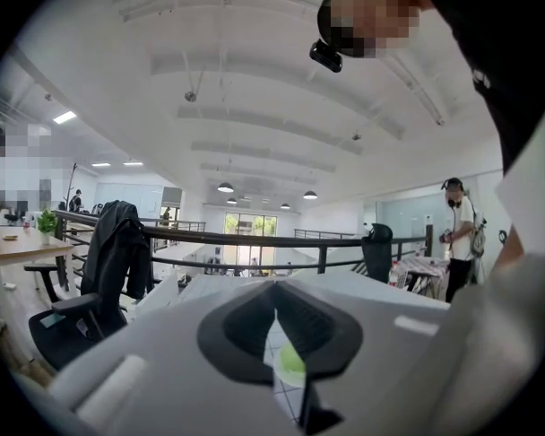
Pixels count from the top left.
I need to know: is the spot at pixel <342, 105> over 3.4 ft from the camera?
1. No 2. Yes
2

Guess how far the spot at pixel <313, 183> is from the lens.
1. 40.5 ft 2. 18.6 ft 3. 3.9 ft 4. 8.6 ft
2

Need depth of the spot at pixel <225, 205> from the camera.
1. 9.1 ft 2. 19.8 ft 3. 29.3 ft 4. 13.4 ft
2

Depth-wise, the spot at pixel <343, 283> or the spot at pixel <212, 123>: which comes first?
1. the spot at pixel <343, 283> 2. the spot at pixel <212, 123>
1

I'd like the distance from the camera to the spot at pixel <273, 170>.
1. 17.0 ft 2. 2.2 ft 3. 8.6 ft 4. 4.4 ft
1

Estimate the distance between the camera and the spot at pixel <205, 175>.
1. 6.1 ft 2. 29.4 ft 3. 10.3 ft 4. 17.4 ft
4

